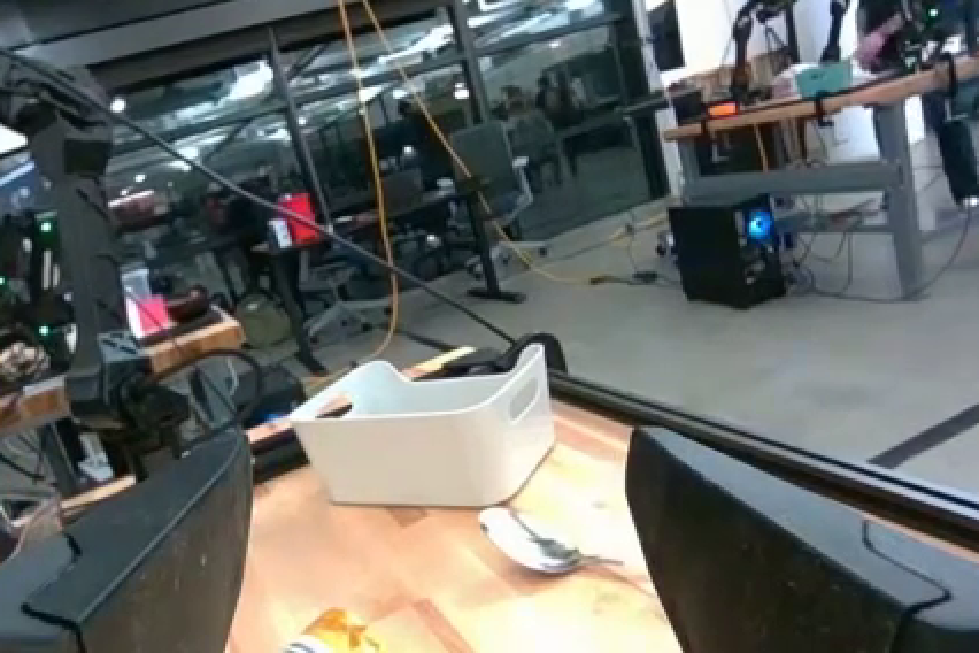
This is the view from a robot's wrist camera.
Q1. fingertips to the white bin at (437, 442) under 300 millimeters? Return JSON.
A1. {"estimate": false}

